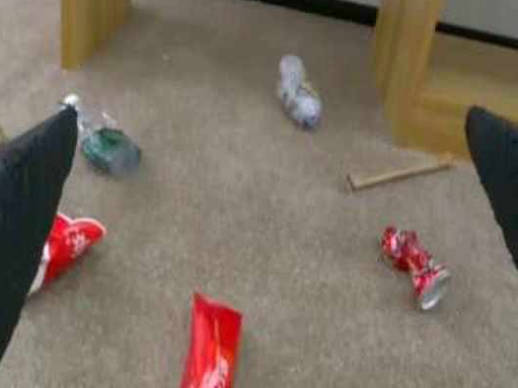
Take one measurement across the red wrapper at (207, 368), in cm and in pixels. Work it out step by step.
True span ≈ 4.9 cm
Opposite edges: (185, 365), (234, 372)
Span in pixels = √((234 − 185)² + (372 − 365)²) = 49 px
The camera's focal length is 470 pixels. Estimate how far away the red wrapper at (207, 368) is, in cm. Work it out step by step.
Distance from the camera = focal length × true span / span in pixels = 470 × 4.9 / 49 = 47.0 cm
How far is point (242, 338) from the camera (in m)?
0.53
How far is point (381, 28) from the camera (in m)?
1.15
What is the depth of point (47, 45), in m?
1.02
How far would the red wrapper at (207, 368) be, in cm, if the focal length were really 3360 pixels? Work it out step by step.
Distance from the camera = focal length × true span / span in pixels = 3360 × 4.9 / 49 = 336.0 cm
